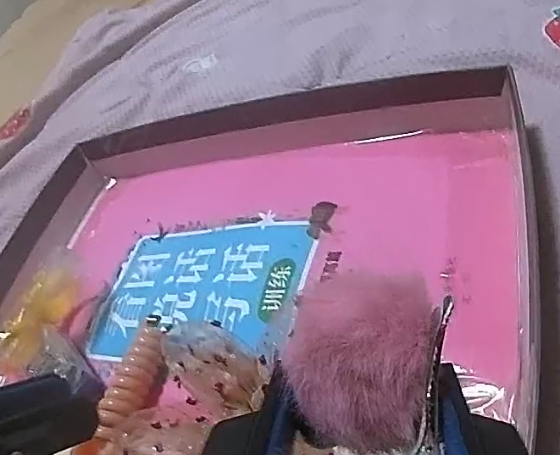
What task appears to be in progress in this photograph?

Picking up or placing a fluffy item

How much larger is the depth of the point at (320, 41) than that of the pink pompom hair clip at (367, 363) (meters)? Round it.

0.29

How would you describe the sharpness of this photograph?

The photograph is rather soft and slightly blurred, with little fine detail.

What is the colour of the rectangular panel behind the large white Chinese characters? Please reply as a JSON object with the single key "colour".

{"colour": "blue"}

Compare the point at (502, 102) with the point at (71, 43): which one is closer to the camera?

point at (502, 102)

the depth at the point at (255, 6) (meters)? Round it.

0.49

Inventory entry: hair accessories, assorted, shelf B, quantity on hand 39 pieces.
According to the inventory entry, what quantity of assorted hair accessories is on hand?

The quantity on hand is 39 pieces.

